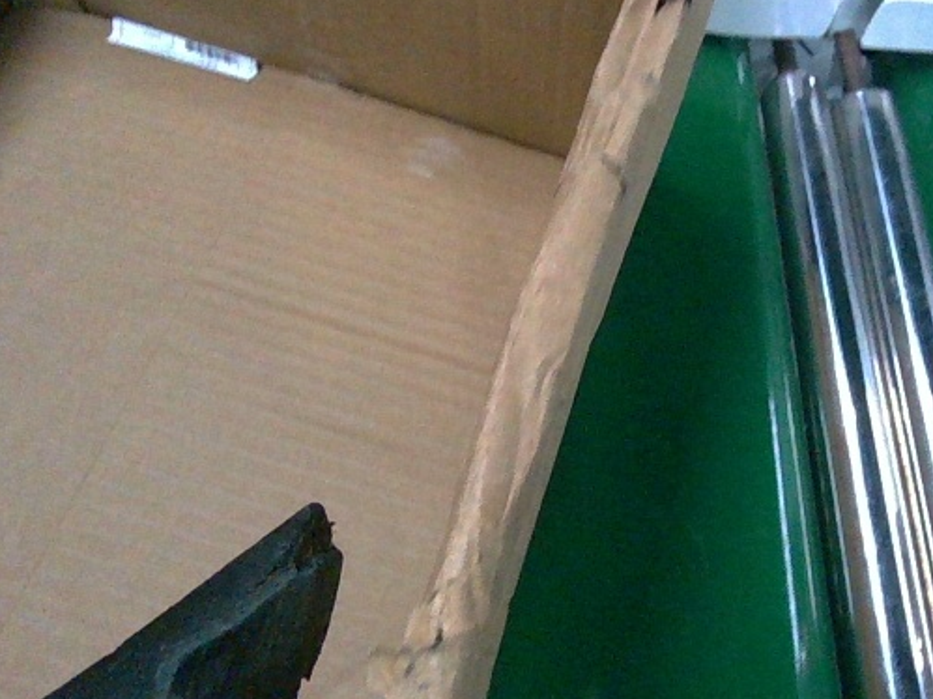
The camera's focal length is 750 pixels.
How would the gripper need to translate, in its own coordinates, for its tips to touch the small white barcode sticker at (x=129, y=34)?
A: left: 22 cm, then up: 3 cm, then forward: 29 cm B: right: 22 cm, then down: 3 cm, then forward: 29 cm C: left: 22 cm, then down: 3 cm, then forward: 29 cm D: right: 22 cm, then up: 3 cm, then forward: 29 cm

A

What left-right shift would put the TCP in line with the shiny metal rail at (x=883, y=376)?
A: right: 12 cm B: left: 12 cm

A

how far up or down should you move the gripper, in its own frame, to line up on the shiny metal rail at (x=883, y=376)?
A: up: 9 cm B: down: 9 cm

B

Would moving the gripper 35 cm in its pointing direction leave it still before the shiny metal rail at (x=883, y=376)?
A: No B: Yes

A

